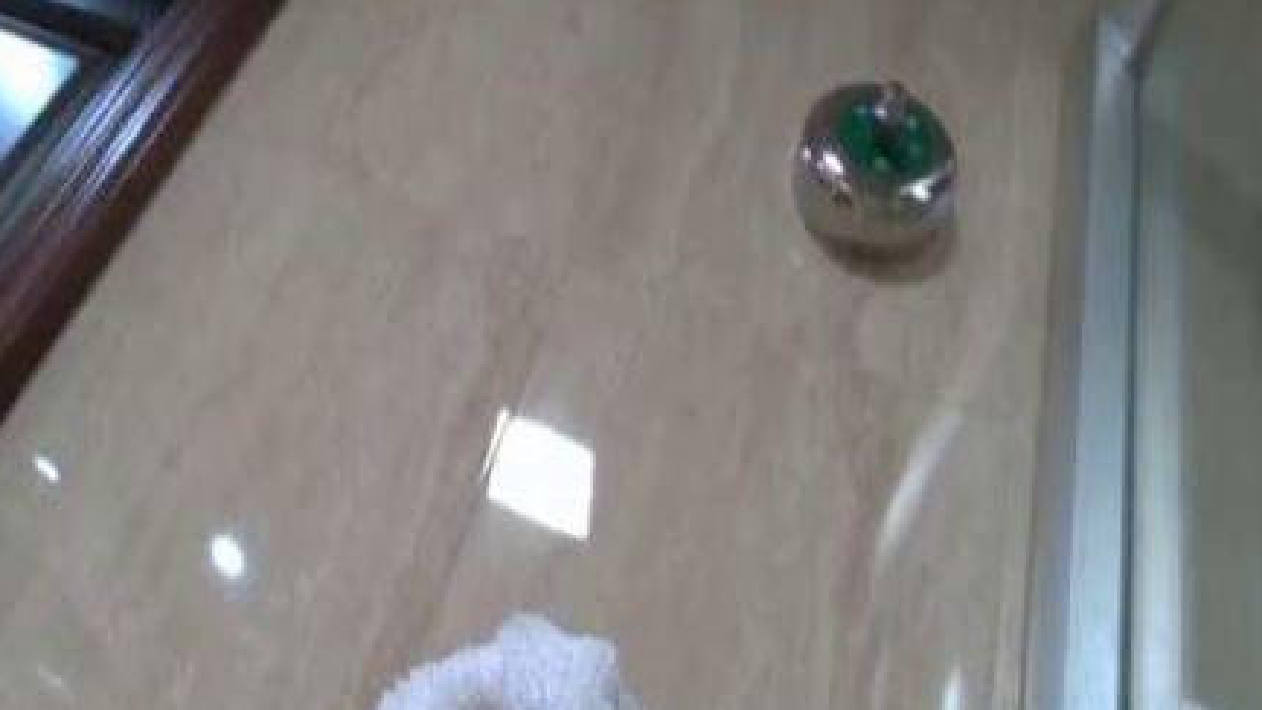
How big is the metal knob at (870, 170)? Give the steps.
Physical size ~ 8.9 cm
Edges: (795, 170), (955, 170)
Apparent size = 955 - 795 = 160 px
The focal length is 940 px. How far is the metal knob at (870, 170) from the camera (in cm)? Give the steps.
Distance = focal length * physical size / apparent size = 940 * 8.9 / 160 = 52.3 cm
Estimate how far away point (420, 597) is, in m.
0.439
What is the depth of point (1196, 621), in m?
0.380
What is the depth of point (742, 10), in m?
0.643
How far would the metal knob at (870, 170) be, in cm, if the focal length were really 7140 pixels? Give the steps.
Distance = focal length * physical size / apparent size = 7140 * 8.9 / 160 = 397.2 cm
